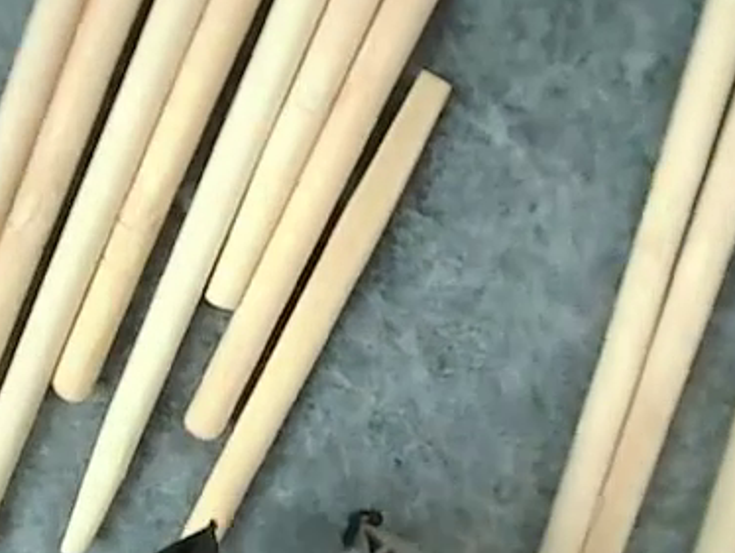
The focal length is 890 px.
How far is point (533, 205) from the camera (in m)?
0.114
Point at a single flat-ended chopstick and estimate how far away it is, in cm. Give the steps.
Location: (315, 306)
Opposite edges: (210, 521), (437, 77)
Size in the image = √((437 − 210)² + (521 − 77)²) = 499 px
Physical size ≈ 6.7 cm
Depth = focal length × physical size / size in the image = 890 × 6.7 / 499 = 11.9 cm
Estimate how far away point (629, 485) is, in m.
0.126
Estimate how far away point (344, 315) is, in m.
0.121
